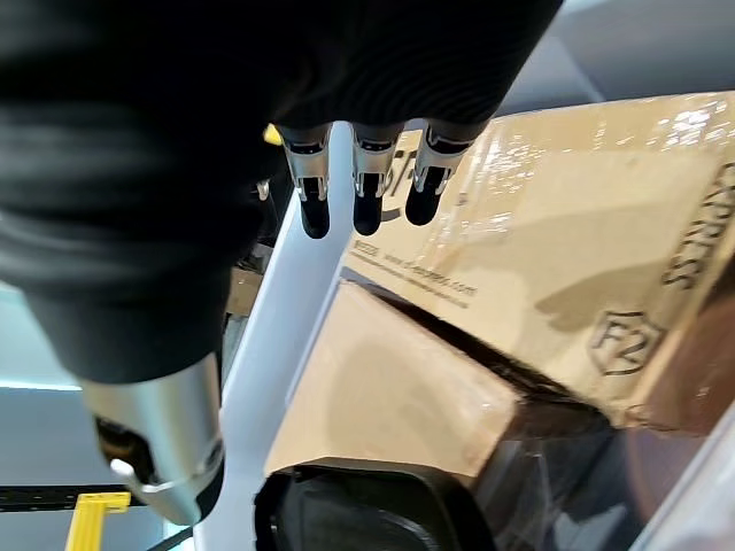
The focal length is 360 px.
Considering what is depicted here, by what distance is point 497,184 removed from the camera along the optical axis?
0.262 meters

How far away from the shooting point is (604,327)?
0.618ft

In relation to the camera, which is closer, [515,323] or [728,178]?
[728,178]

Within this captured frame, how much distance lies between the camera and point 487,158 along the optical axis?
0.274 metres

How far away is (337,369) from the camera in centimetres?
47.1

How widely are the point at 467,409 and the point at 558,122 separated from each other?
22.6 cm

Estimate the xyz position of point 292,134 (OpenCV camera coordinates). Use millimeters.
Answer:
(-19, -53, 122)

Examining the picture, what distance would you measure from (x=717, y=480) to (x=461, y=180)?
0.759 feet

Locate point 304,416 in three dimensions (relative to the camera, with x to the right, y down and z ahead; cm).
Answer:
(-6.3, 17.2, 50.7)

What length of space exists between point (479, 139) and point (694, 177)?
0.468 ft

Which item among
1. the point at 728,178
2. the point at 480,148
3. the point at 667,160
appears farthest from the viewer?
the point at 480,148

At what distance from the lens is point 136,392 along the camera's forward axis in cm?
6.4

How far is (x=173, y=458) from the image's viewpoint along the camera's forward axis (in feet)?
0.242

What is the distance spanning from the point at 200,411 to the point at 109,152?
5.0 cm

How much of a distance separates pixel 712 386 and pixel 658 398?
76 millimetres

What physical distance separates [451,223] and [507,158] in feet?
0.192

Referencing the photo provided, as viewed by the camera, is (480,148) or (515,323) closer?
(515,323)

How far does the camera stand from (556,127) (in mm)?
237

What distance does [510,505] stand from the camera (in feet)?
1.024

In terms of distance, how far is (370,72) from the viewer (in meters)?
0.069

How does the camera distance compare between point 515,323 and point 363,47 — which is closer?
point 363,47

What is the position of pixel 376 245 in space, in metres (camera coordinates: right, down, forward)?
(0.026, -0.049, 0.368)

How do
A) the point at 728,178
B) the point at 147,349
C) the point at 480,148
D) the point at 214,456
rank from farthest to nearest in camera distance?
the point at 480,148, the point at 728,178, the point at 214,456, the point at 147,349
